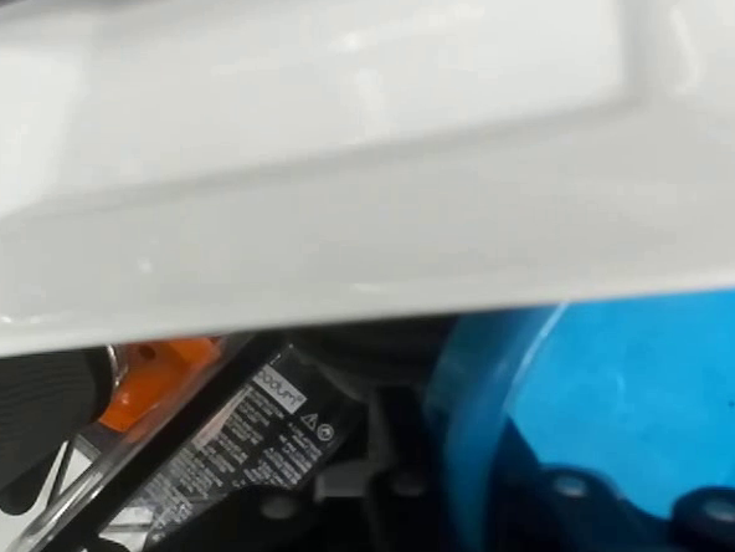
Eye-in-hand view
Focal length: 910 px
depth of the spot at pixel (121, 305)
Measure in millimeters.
135 mm, roughly.
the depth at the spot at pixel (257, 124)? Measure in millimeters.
Its depth is about 162 mm.
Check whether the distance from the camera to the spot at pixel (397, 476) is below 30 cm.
Yes.
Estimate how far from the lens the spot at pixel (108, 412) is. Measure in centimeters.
The camera is 40.6 cm from the spot at pixel (108, 412).
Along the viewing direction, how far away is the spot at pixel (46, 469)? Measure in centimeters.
Depth: 40.1 cm.
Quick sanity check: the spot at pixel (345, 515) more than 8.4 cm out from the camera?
Yes.
